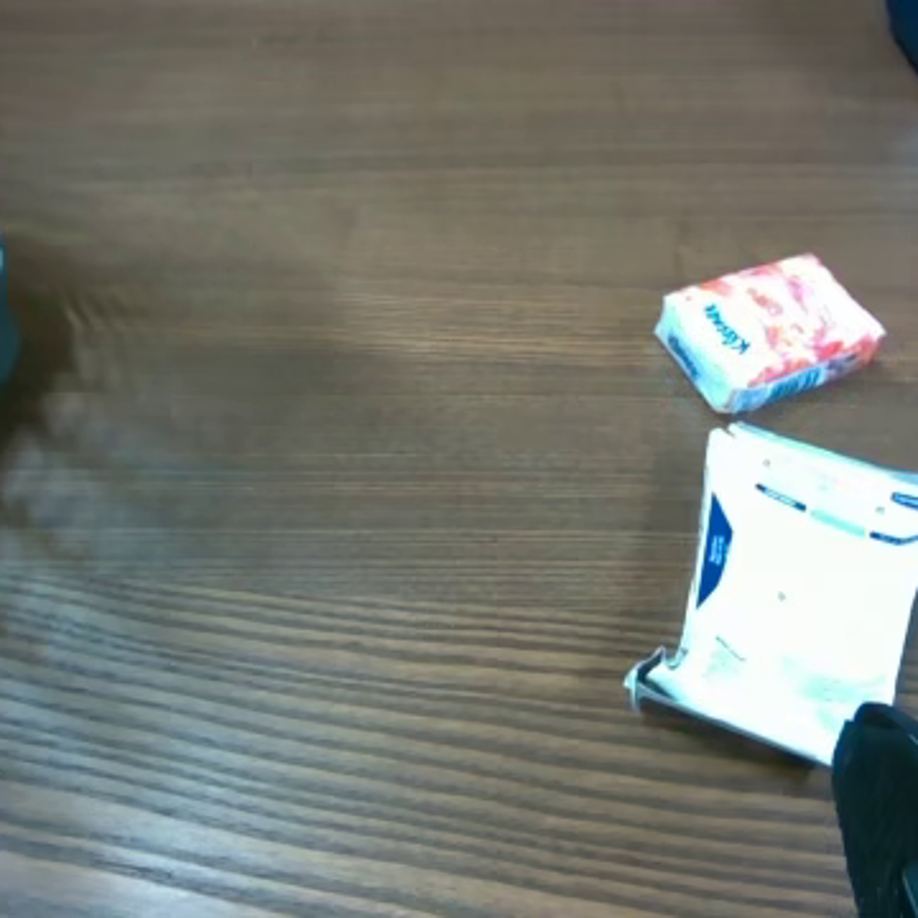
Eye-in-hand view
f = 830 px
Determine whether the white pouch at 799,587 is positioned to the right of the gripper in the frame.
yep
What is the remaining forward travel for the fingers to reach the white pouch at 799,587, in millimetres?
roughly 155 millimetres
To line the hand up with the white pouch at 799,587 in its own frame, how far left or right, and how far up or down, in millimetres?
right 126 millimetres; down 85 millimetres
